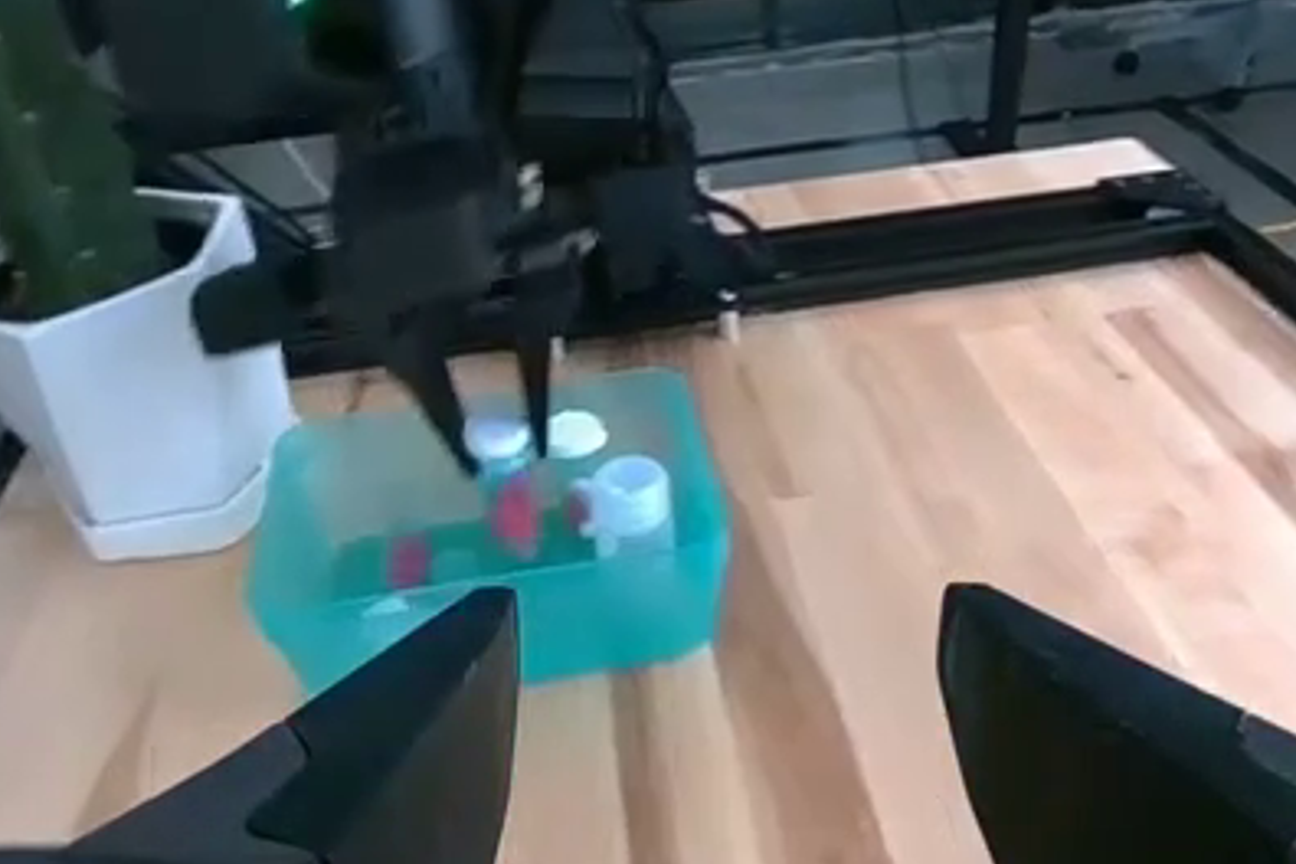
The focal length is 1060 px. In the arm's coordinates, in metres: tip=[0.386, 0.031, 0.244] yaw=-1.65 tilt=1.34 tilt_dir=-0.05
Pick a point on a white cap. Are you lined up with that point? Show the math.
White cap: pixel (574, 427)
Where the gripper would land if it went straight down: below the picture
Gap right in the picture ≈ -0.060 m
Gap up in the picture ≈ 0.310 m
Picture right, in the arm's axes = (cos(yaw), sin(yaw)) = (cos(-1.65), sin(-1.65)) = (-0.079, -0.997)
Picture up, in the arm's axes = (-sin(yaw), cos(yaw)) = (0.997, -0.079)
Move = gap right × picture right + gap up × picture up = -0.060 × (-0.079, -0.997) + 0.310 × (0.997, -0.079) = (0.314, 0.035) m
New position = tip + move = (0.386, 0.031) + (0.314, 0.035) = (0.700, 0.066) m
Length of the move = √(0.314² + 0.035²) = 0.316 m
Lined up (within 0.02 m)? 0.316 ≥ 0.02, so no
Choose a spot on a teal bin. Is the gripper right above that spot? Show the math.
Teal bin: pixel (371, 489)
Where the gripper would land if it went straight down: below the picture
Gap right in the picture ≈ -0.155 m
Gap up in the picture ≈ 0.307 m
Picture right, in the arm's axes = (cos(yaw), sin(yaw)) = (cos(-1.65), sin(-1.65)) = (-0.079, -0.997)
Picture up, in the arm's axes = (-sin(yaw), cos(yaw)) = (0.997, -0.079)
Move = gap right × picture right + gap up × picture up = -0.155 × (-0.079, -0.997) + 0.307 × (0.997, -0.079) = (0.318, 0.130) m
New position = tip + move = (0.386, 0.031) + (0.318, 0.130) = (0.704, 0.161) m
Length of the move = √(0.318² + 0.130²) = 0.344 m
Lined up (within 0.02 m)? 0.344 ≥ 0.02, so no
